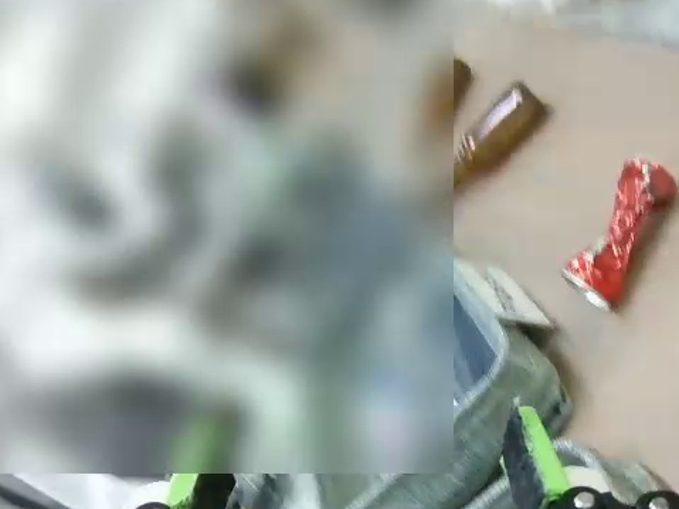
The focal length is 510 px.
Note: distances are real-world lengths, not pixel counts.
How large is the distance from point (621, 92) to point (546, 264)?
220 millimetres

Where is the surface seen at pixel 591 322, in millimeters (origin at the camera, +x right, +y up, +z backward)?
(215, -56, -399)

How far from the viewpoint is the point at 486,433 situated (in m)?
0.351

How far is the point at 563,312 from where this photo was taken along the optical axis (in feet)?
1.423

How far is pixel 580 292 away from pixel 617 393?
0.360 feet

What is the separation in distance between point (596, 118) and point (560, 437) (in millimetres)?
352

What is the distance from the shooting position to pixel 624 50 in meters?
0.516

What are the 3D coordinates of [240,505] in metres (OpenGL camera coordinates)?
(-0.242, -0.598, -1.115)

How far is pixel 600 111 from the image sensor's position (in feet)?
1.679

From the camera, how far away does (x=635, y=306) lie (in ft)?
1.201

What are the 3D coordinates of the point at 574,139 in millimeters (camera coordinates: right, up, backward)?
(264, 133, -531)

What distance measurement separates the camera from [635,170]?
0.378 metres

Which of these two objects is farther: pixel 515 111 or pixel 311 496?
pixel 311 496

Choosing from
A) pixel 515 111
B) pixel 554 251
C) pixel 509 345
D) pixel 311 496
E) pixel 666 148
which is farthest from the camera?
pixel 311 496

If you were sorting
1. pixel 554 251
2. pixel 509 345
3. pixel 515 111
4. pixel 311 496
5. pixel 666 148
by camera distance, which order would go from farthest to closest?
pixel 311 496 > pixel 515 111 > pixel 554 251 > pixel 666 148 > pixel 509 345

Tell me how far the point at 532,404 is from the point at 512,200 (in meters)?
0.290

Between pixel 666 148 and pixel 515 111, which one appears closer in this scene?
pixel 666 148

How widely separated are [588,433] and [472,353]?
0.174 meters

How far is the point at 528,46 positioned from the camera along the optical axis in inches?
27.96

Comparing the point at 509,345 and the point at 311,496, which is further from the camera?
the point at 311,496

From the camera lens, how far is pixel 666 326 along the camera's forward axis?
0.331 m

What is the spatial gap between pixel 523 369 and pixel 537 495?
26.8 centimetres

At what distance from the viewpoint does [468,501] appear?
371 millimetres
